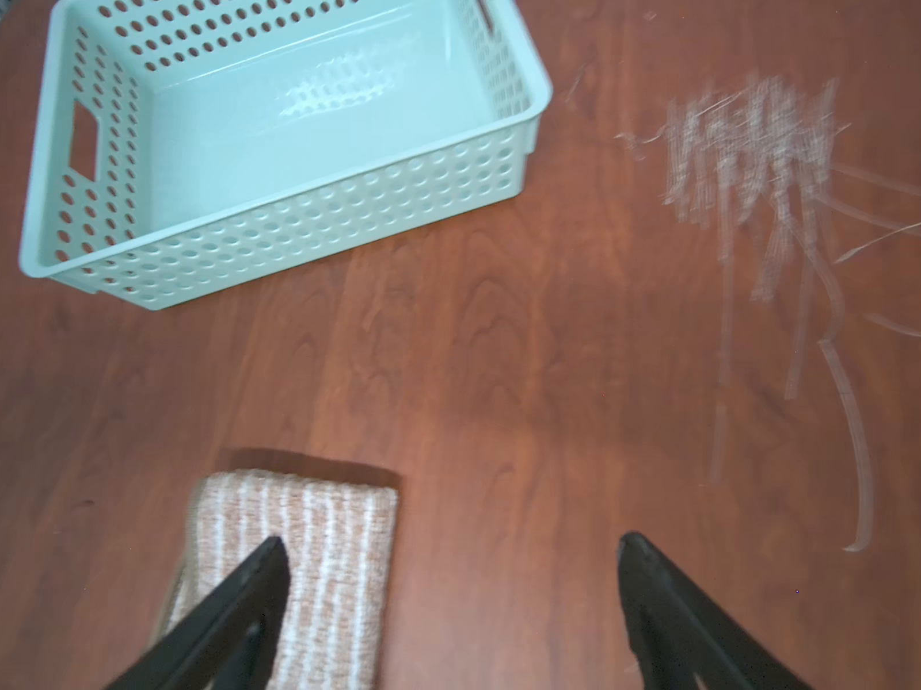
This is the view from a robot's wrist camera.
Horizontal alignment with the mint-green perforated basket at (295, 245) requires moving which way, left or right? Left
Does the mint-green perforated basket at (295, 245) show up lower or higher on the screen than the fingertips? Higher
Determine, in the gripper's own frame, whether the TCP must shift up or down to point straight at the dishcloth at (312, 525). Down
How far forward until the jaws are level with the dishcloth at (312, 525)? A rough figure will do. About 10 centimeters
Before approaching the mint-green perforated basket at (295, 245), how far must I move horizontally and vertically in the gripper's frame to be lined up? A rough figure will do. 12 centimeters left, 2 centimeters up
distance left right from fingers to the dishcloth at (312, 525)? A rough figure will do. 9 centimeters left
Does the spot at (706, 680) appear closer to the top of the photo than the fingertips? No
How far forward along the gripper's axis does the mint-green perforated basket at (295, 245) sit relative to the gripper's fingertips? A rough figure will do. About 22 centimeters
